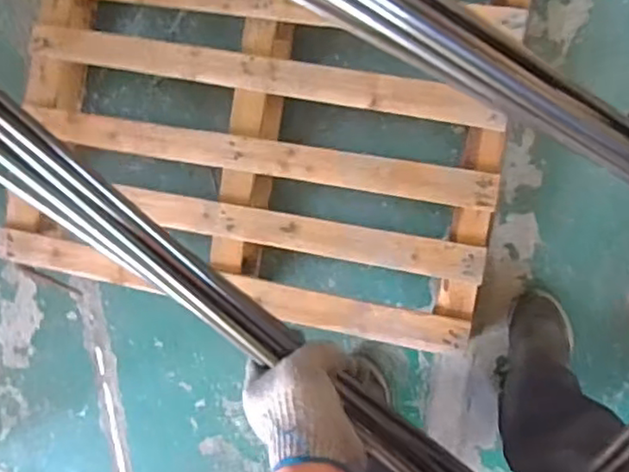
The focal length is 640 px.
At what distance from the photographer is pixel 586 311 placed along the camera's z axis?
1.234m

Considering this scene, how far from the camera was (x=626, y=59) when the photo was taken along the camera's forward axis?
119.2cm

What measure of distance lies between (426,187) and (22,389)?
3.289 feet

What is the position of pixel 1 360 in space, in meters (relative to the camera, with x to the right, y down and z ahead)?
(-0.703, 0.270, 1.449)

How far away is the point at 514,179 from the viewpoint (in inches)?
48.30

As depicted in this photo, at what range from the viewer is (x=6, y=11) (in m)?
1.452

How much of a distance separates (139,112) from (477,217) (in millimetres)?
754

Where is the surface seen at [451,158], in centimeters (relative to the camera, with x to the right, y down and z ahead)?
(27.9, -16.4, 128.9)

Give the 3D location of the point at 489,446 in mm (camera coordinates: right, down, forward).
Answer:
(335, 395, 1265)

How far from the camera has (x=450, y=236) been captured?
1182 millimetres

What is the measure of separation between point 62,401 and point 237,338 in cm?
104.7

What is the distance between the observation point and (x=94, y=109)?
138.3cm

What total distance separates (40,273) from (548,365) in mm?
1053

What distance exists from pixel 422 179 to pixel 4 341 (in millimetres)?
998

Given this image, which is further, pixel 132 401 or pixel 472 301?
pixel 132 401

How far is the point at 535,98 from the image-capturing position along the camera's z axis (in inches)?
18.42

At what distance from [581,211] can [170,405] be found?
0.941 meters

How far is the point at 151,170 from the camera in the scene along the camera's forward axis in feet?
4.530

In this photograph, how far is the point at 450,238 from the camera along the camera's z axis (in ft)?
3.876
